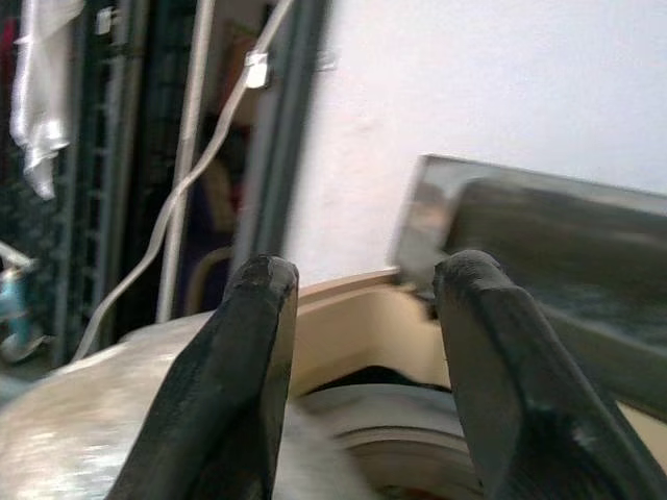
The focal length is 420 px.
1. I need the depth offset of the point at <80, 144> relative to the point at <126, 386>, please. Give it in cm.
108 cm
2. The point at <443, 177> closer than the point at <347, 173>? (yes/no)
yes
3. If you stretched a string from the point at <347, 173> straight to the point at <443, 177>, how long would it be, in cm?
33 cm
